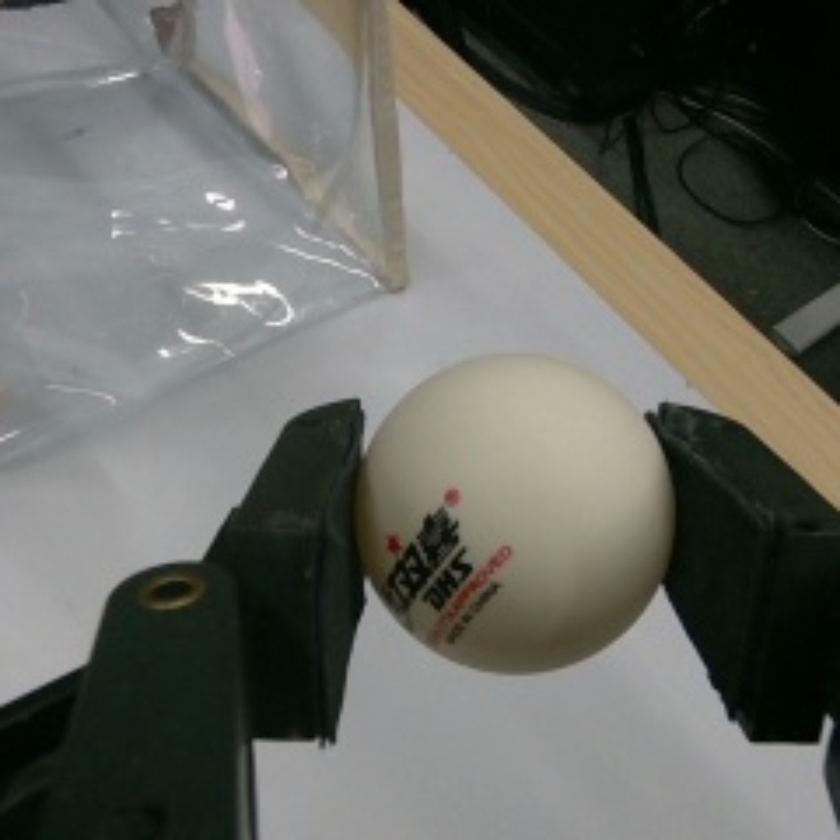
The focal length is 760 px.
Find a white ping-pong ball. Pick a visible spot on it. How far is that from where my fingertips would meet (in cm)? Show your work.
Where the fingertips would meet: at (507, 463), depth ≈ 11.2 cm
White ping-pong ball: at (512, 491), depth ≈ 7.6 cm
Ahead = object depth − fingertip depth = 7.6 − 11.2 = -3.6 cm
Right of the fingertips ≈ -0.2 cm
Down from the fingertips ≈ 0.1 cm
Distance = √(ahead² + right² + down²) = √((-3.6)² + (-0.2)² + 0.1²) = 3.6 cm
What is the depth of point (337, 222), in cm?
40.0
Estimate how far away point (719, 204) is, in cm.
158.5
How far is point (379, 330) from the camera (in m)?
0.368
